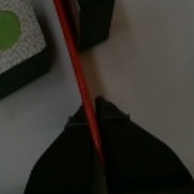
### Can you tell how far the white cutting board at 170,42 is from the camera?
Somewhere near 5.7 inches.

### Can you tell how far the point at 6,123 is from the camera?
Somewhere near 5.2 inches.

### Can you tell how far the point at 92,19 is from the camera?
Somewhere near 4.8 inches.

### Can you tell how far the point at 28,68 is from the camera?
Somewhere near 4.9 inches.

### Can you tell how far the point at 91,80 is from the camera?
Somewhere near 5.5 inches.

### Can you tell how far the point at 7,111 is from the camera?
Somewhere near 5.2 inches.

